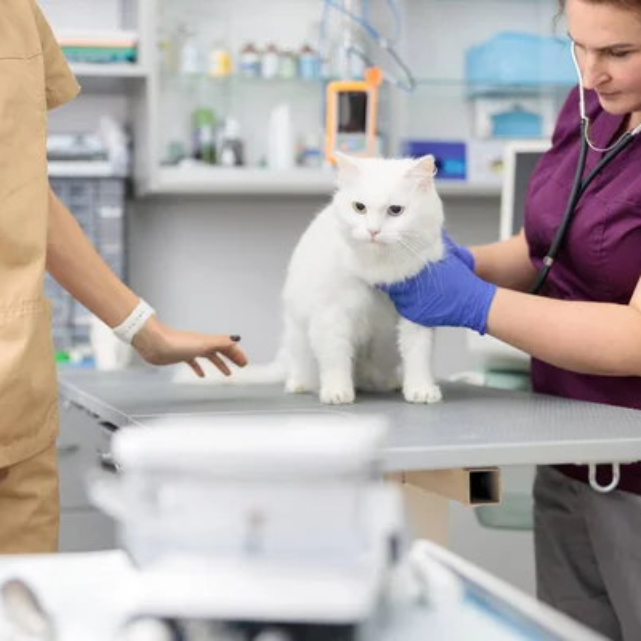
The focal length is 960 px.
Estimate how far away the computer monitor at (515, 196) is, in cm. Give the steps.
Endpoints: (534, 141), (500, 239)
Real size: about 24.9 cm
Apparent size = sqrt((534 - 500)^2 + (239 - 141)^2) = 104 px
Distance from the camera = focal length * real size / apparent size = 960 * 24.9 / 104 = 229.8 cm
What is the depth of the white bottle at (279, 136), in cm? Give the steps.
Endpoints: (281, 103), (281, 169)
Real size: about 17.3 cm
Apparent size = 169 - 103 = 66 px
Distance from the camera = focal length * real size / apparent size = 960 * 17.3 / 66 = 251.6 cm
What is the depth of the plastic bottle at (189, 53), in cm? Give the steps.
Endpoints: (188, 26), (188, 75)
Real size: about 12.9 cm
Apparent size = 75 - 26 = 49 px
Distance from the camera = focal length * real size / apparent size = 960 * 12.9 / 49 = 252.7 cm
